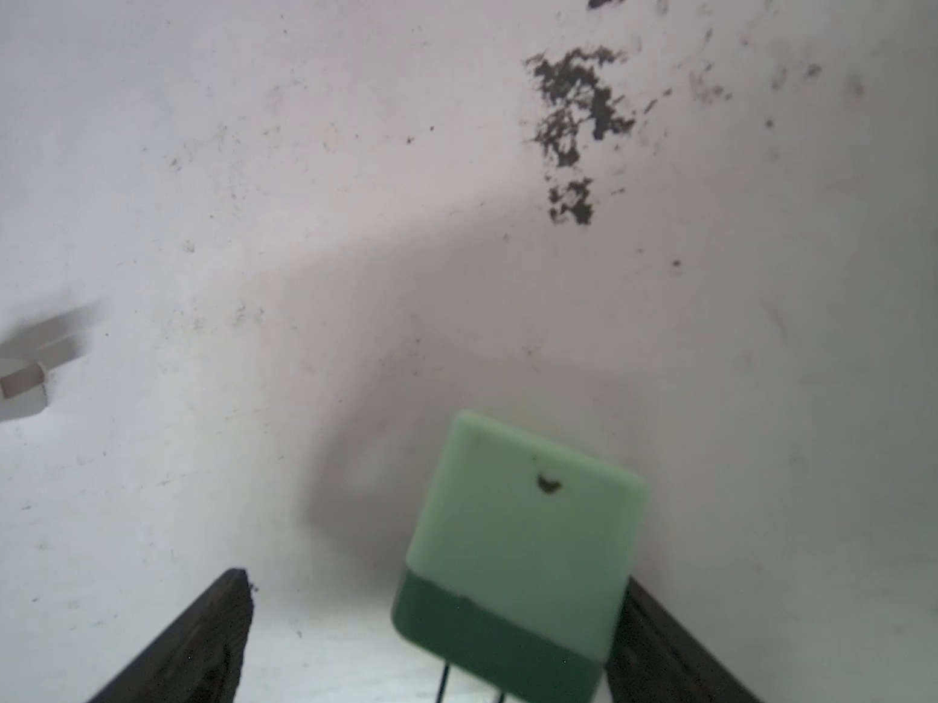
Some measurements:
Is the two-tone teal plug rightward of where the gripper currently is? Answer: yes
